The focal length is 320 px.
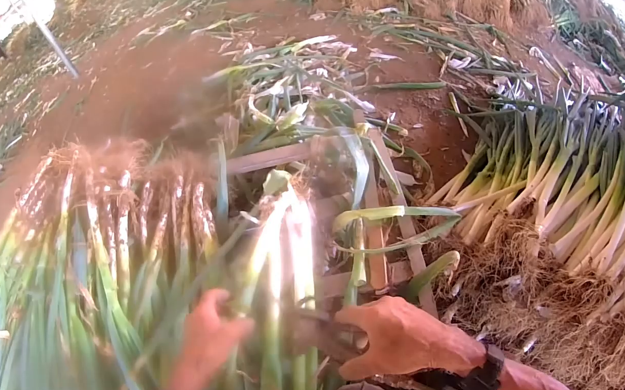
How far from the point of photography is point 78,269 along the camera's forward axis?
1.427 ft

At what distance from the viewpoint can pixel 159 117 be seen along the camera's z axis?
4.056ft

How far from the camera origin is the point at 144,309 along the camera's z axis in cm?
48.6

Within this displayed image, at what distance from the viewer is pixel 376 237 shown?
1.968ft

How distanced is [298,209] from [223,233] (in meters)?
0.165

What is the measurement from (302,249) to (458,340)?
1.153 feet

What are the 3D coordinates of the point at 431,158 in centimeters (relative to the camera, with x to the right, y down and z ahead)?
(41.0, -13.5, 102.8)

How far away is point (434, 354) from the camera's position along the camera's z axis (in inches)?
10.60

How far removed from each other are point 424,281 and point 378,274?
0.089m

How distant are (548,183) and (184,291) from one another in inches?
33.37

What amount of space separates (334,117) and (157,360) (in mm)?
878

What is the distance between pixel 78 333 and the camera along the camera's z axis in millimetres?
384

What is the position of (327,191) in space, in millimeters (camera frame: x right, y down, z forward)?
(42, -11, 897)

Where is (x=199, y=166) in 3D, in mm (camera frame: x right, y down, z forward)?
(-265, -74, 717)

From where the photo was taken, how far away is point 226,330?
0.351 m

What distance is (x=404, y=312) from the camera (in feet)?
1.006

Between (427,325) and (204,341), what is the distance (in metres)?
0.253

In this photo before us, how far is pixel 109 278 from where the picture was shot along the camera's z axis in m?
0.456
